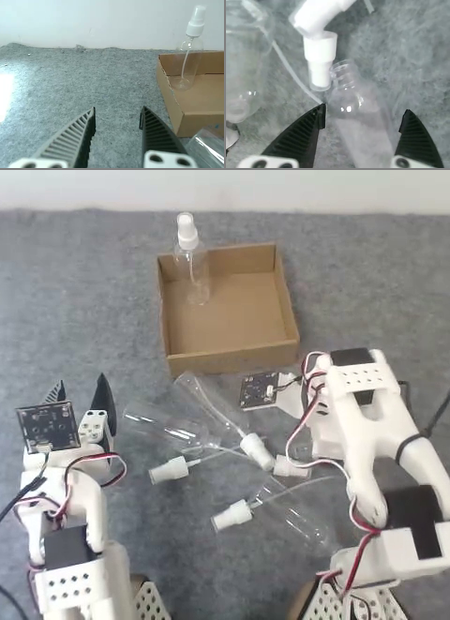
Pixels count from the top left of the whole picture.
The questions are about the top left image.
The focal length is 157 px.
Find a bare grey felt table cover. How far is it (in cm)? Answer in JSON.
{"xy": [70, 77], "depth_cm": 45.2}
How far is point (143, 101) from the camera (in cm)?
36.4
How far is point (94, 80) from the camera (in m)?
0.435
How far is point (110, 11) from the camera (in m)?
0.509
